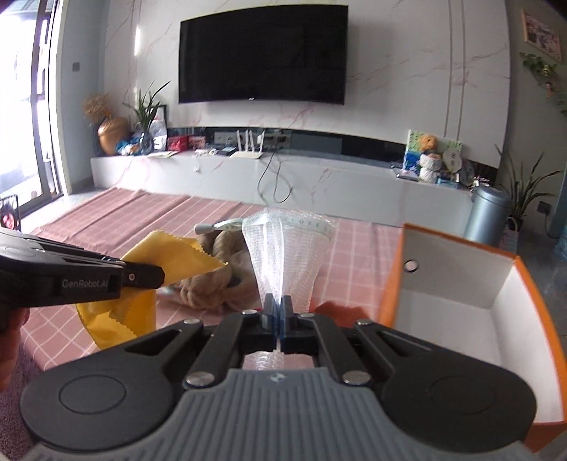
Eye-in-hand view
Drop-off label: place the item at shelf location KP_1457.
**Please identify which of the orange box near (x=457, y=294) and point (x=335, y=123) is nearest the camera.**
The orange box near (x=457, y=294)

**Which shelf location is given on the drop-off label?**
The shelf location is KP_1457.

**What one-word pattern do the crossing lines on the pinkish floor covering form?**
Grid

**What is the true 3D distance from the orange box near (x=457, y=294) to the white cabinet near (x=284, y=177), in cm? Round it.**
137 cm

**What's the distance to point (x=57, y=285) from the camera position, in cm? Round it.**
8 cm

**For this image, is the white cabinet near (x=284, y=177) less than 70 cm away from the camera? Reply YES or NO.**
NO

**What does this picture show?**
A black gripper is in the foreground of a living room with a wall-mounted TV, a long white cabinet, a pinkish floor covering and an open orange-edged box.

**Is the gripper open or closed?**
It looks closed

